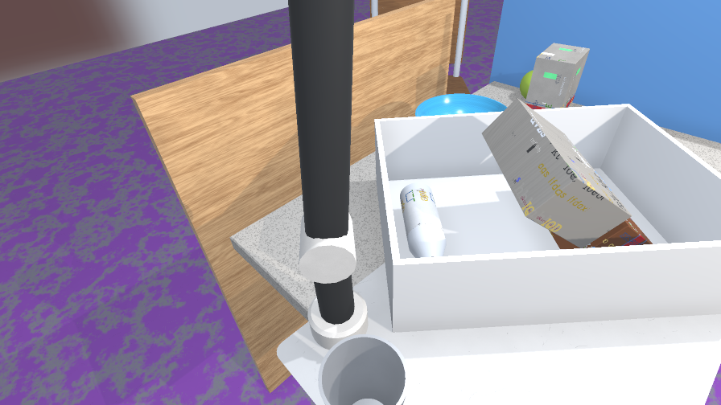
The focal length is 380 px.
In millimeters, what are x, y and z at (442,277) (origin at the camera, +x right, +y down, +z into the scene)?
(82, 76, 382)

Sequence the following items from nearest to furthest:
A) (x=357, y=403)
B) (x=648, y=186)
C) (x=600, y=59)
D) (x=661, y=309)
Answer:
1. (x=357, y=403)
2. (x=661, y=309)
3. (x=648, y=186)
4. (x=600, y=59)

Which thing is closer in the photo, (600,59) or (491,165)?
(491,165)

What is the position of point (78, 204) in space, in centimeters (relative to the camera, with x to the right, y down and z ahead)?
(-144.1, 1.0, 193.7)

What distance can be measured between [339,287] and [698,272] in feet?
1.211

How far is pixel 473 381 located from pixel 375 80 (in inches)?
26.97

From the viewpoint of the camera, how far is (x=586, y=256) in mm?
368

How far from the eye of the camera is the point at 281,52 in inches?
26.73

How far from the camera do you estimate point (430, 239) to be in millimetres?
488

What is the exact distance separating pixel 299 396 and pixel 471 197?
2.883 ft

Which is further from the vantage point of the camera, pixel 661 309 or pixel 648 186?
pixel 648 186

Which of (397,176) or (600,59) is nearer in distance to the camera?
(397,176)

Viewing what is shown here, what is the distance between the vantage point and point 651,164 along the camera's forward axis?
1.792 ft

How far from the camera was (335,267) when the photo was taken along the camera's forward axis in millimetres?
344

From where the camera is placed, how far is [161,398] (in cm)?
116.6

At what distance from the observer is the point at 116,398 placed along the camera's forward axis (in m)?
1.173

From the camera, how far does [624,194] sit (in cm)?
60.6

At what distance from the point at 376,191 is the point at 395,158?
0.213 ft

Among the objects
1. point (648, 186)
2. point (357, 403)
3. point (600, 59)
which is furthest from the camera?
point (600, 59)

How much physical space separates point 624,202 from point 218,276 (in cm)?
76.2

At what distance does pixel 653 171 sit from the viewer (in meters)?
0.544

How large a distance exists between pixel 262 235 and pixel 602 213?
0.447 metres

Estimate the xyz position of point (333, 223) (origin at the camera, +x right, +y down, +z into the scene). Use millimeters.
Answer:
(-23, 18, 321)
